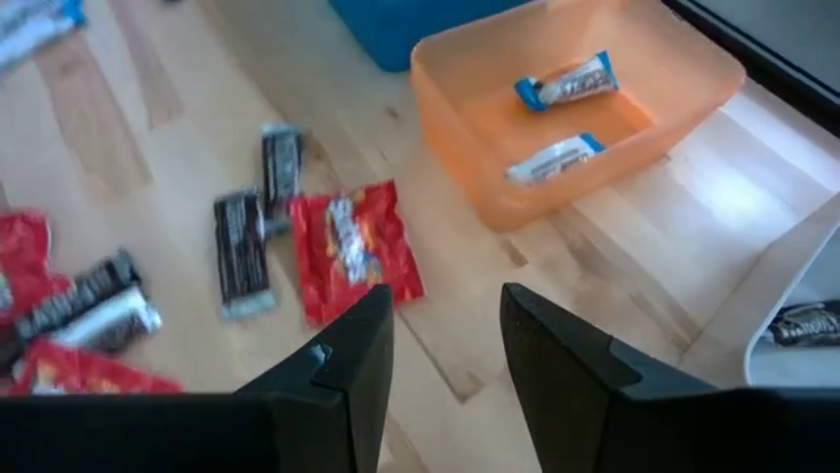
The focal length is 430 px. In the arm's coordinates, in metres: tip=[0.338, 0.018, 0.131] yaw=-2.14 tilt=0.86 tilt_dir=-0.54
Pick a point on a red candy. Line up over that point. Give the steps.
Red candy: pixel (355, 250)
Where the gripper would land: (447, 390)
Offset right in the picture ≈ -0.054 m
Offset up in the picture ≈ 0.078 m
Picture right, in the arm's axes = (cos(yaw), sin(yaw)) = (cos(-2.14), sin(-2.14)) = (-0.539, -0.842)
Picture up, in the arm's axes = (-sin(yaw), cos(yaw)) = (0.842, -0.539)
Move = offset right × picture right + offset up × picture up = -0.054 × (-0.539, -0.842) + 0.078 × (0.842, -0.539) = (0.095, 0.003) m
New position = tip + move = (0.338, 0.018) + (0.095, 0.003) = (0.433, 0.021) m
Length of the move = √(0.095² + 0.003²) = 0.095 m
Already lined up (within 0.02 m)? 0.095 ≥ 0.02, so no
